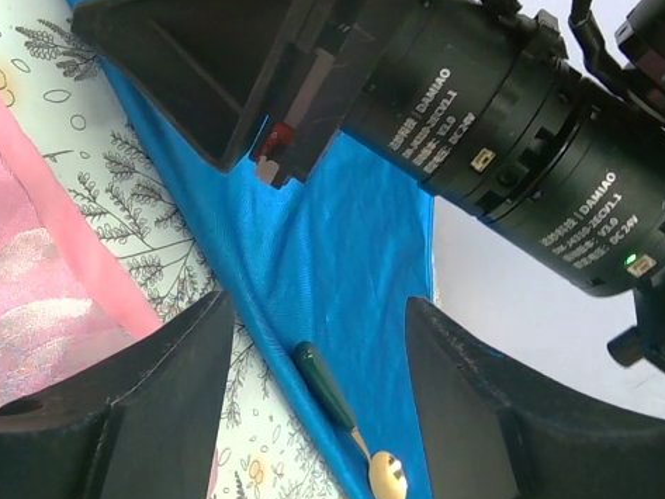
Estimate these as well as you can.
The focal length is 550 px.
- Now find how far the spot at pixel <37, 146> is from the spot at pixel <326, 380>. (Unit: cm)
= 20.4
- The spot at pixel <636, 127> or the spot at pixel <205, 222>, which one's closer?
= spot at pixel <636, 127>
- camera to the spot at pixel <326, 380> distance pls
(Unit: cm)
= 32.3
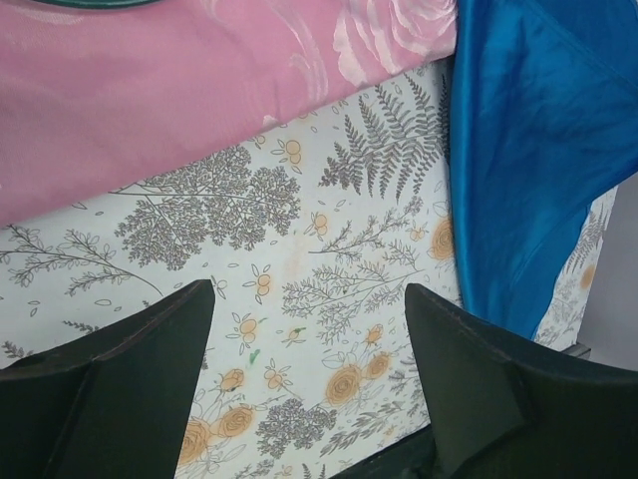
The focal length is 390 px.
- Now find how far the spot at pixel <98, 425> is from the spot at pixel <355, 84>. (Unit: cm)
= 24.3
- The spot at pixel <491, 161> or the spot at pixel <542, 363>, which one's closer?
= spot at pixel <542, 363>
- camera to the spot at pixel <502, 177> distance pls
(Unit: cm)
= 39.0
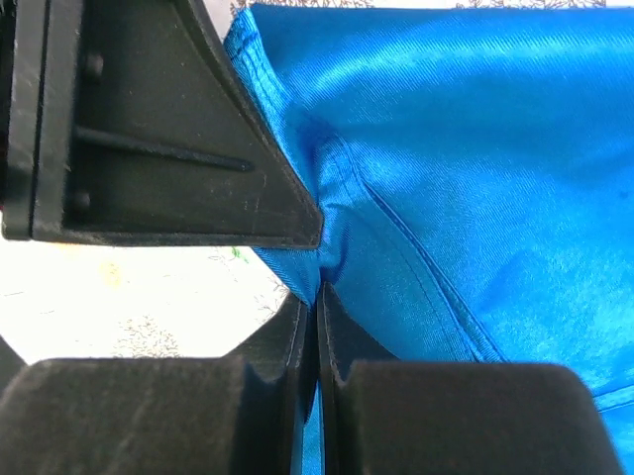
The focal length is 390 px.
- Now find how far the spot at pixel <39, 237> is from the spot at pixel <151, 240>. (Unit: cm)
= 2.2
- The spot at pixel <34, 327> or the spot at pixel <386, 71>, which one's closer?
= spot at pixel <386, 71>
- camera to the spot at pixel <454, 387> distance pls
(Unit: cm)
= 3.2
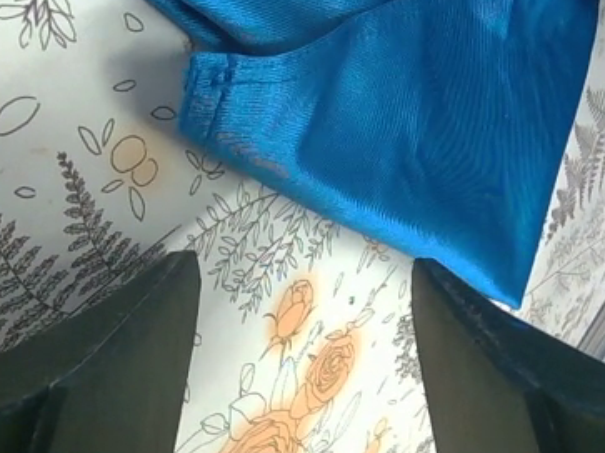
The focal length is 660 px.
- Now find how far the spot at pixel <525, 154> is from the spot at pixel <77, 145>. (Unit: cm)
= 18.3
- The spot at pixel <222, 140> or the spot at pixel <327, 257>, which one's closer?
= spot at pixel <222, 140>
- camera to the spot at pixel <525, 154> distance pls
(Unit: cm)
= 25.6
